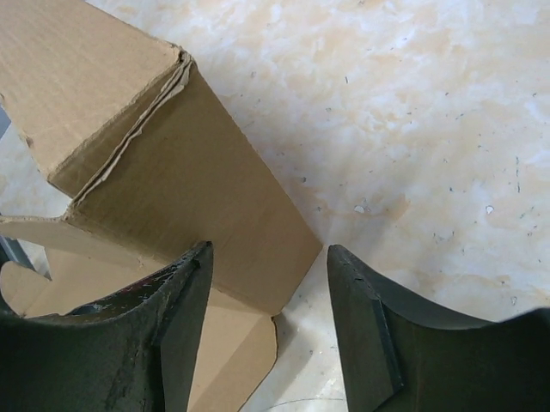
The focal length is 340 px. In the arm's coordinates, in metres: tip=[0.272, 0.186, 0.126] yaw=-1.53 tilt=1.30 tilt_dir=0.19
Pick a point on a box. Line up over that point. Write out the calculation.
Box: at (121, 122)
Spot straight below the gripper: (340, 289)
Error right in the picture ≈ -0.012 m
Error up in the picture ≈ 0.026 m
Picture right, in the arm's axes = (cos(yaw), sin(yaw)) = (cos(-1.53), sin(-1.53)) = (0.041, -0.999)
Picture up, in the arm's axes = (-sin(yaw), cos(yaw)) = (0.999, 0.041)
Move = error right × picture right + error up × picture up = -0.012 × (0.041, -0.999) + 0.026 × (0.999, 0.041) = (0.025, 0.013) m
New position = tip + move = (0.272, 0.186) + (0.025, 0.013) = (0.297, 0.199) m
Distance to move = √(0.025² + 0.013²) = 0.028 m
Lined up already (within 0.02 m)? 0.028 ≥ 0.02, so no
